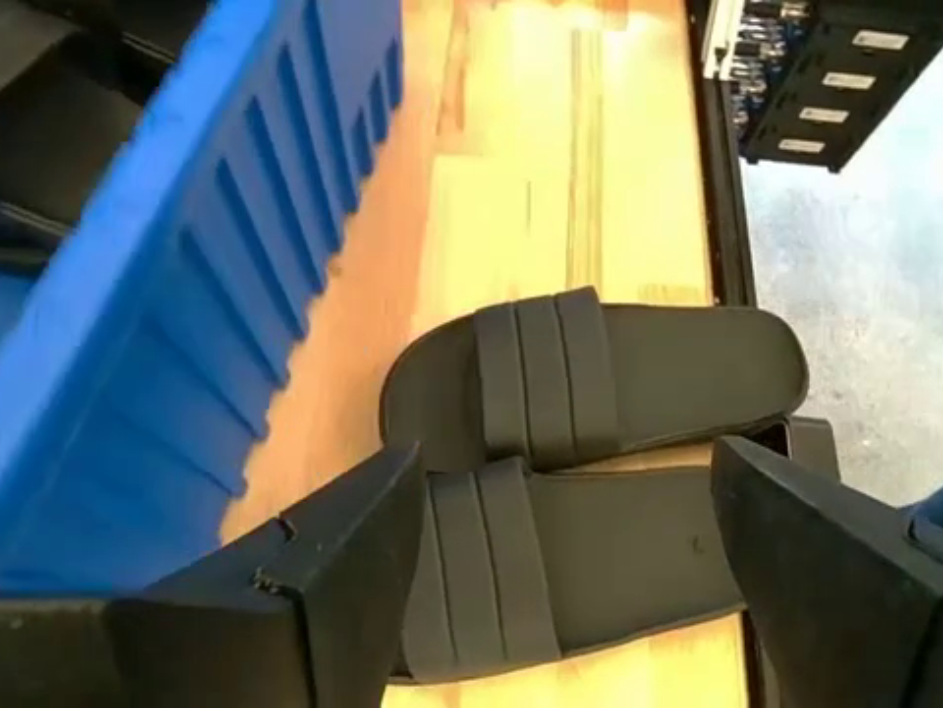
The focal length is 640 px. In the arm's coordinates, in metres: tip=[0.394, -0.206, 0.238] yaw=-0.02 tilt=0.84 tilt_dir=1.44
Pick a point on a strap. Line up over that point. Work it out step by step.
Strap: pixel (478, 630)
Going straight down, the gripper lands at: (469, 603)
Offset right in the picture ≈ 0.004 m
Offset up in the picture ≈ -0.011 m
Picture right, in the arm's axes = (cos(yaw), sin(yaw)) = (cos(-0.02), sin(-0.02)) = (1.000, -0.020)
Picture up, in the arm's axes = (-sin(yaw), cos(yaw)) = (0.020, 1.000)
Move = offset right × picture right + offset up × picture up = 0.004 × (1.000, -0.020) + (-0.011) × (0.020, 1.000) = (0.004, -0.011) m
Goal = tip + move = (0.394, -0.206) + (0.004, -0.011) = (0.398, -0.217) m
Length of the move = √(0.004² + (-0.011)²) = 0.012 m
Lined up to begin with (within 0.02 m)? 0.012 < 0.02, so yes
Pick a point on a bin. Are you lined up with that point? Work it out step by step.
Bin: pixel (71, 384)
Going straight down, the gripper lands at: (469, 603)
Offset right in the picture ≈ -0.116 m
Offset up in the picture ≈ 0.038 m
Picture right, in the arm's axes = (cos(yaw), sin(yaw)) = (cos(-0.02), sin(-0.02)) = (1.000, -0.020)
Picture up, in the arm's axes = (-sin(yaw), cos(yaw)) = (0.020, 1.000)
Move = offset right × picture right + offset up × picture up = -0.116 × (1.000, -0.020) + 0.038 × (0.020, 1.000) = (-0.115, 0.040) m
Goal = tip + move = (0.394, -0.206) + (-0.115, 0.040) = (0.279, -0.166) m
Length of the move = √((-0.115)² + 0.040²) = 0.122 m
Lined up (within 0.02 m)? 0.122 ≥ 0.02, so no
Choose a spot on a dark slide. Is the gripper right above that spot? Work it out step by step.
Dark slide: pixel (560, 380)
Going straight down, the gripper lands at: (469, 603)
Offset right in the picture ≈ 0.044 m
Offset up in the picture ≈ 0.105 m
Picture right, in the arm's axes = (cos(yaw), sin(yaw)) = (cos(-0.02), sin(-0.02)) = (1.000, -0.020)
Picture up, in the arm's axes = (-sin(yaw), cos(yaw)) = (0.020, 1.000)
Move = offset right × picture right + offset up × picture up = 0.044 × (1.000, -0.020) + 0.105 × (0.020, 1.000) = (0.046, 0.104) m
Goal = tip + move = (0.394, -0.206) + (0.046, 0.104) = (0.440, -0.102) m
Length of the move = √(0.046² + 0.104²) = 0.114 m
Lined up (within 0.02 m)? 0.114 ≥ 0.02, so no
